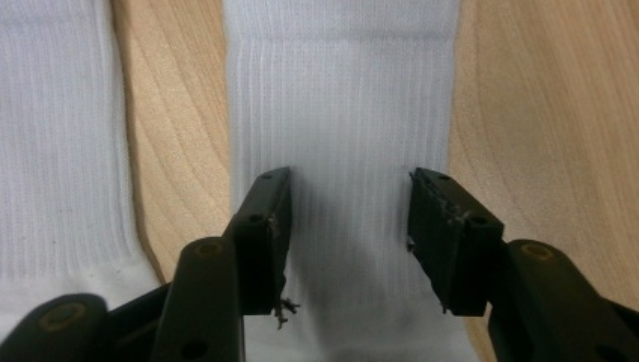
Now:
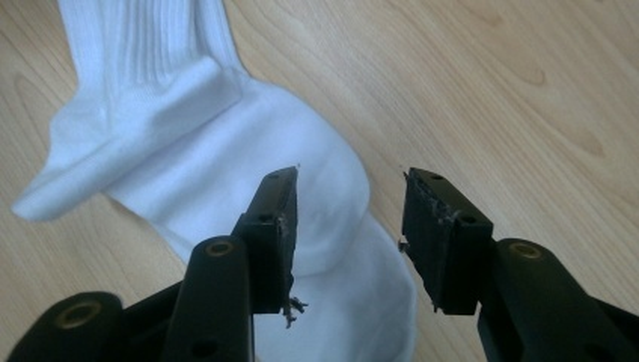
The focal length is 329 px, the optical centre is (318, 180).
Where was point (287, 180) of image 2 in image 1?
on the gripper
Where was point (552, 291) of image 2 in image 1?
on the gripper
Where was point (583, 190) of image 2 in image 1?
out of view
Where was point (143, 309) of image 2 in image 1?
on the gripper
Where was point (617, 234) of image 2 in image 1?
out of view
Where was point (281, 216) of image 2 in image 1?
on the gripper
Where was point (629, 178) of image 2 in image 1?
out of view
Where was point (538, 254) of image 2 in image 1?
on the gripper
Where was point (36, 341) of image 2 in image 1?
on the gripper
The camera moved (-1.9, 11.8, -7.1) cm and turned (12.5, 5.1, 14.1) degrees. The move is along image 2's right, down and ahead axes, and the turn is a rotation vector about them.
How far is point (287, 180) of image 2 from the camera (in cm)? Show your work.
Match in image 1: it moves with the camera, so can't triangulate
Depth: about 9.5 cm
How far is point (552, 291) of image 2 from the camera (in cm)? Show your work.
Match in image 1: it moves with the camera, so can't triangulate
Depth: about 5.7 cm
